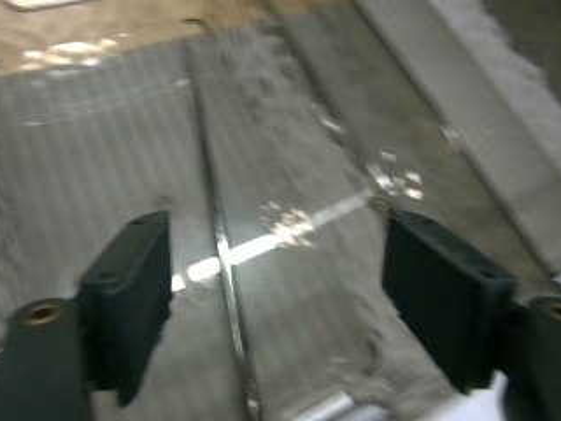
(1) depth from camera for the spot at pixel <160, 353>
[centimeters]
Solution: about 17.9 cm
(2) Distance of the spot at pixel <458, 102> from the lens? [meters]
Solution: about 0.296 m
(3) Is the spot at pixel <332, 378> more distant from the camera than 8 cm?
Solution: yes
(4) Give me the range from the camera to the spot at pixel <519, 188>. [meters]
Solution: about 0.277 m
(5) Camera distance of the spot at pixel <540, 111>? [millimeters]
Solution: about 288 mm
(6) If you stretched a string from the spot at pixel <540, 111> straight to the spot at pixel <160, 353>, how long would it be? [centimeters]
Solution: about 30.2 cm
